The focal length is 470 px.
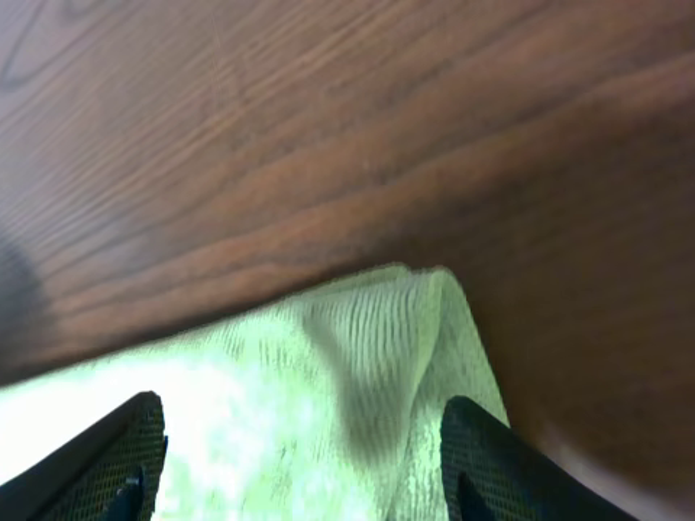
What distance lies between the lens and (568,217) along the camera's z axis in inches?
5.19

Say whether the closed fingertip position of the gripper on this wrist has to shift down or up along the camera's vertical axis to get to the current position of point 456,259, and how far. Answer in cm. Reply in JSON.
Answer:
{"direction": "up", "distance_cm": 3.5}

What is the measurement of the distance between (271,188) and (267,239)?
20 millimetres

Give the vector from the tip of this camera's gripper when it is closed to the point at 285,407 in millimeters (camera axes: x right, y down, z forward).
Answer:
(-9, 10, 45)

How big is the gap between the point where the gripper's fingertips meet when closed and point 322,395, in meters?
0.04

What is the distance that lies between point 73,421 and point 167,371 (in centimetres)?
6.6

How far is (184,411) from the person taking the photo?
6.33 inches

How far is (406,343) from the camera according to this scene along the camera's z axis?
0.12 meters

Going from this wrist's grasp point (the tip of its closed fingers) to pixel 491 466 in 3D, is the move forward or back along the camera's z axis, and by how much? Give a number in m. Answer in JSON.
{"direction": "back", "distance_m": 0.021}

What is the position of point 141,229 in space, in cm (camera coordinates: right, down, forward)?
(-10.1, -1.5, 22.0)

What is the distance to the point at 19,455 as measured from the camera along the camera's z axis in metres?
0.21

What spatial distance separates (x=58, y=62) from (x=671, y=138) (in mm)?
335

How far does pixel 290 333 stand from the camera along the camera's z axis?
138 mm

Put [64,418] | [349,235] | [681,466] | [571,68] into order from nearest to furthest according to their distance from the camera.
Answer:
1. [681,466]
2. [571,68]
3. [349,235]
4. [64,418]

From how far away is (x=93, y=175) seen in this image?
24.9 cm

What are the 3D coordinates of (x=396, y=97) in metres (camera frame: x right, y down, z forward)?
(0.016, -0.056, 0.163)

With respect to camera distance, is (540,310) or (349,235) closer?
(540,310)

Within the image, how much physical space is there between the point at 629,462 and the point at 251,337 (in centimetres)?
10.3

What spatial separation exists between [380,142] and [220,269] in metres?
0.08

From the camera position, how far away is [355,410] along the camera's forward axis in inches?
4.99

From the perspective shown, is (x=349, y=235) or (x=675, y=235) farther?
(x=349, y=235)

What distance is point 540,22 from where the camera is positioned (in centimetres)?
14.4

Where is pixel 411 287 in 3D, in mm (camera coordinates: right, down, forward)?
(16, 7, 122)

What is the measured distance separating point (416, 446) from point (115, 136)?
8.71 inches

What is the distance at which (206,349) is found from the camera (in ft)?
0.51

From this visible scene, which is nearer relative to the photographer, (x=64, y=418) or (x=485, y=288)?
(x=485, y=288)

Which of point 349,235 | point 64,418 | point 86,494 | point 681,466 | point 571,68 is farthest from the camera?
point 64,418
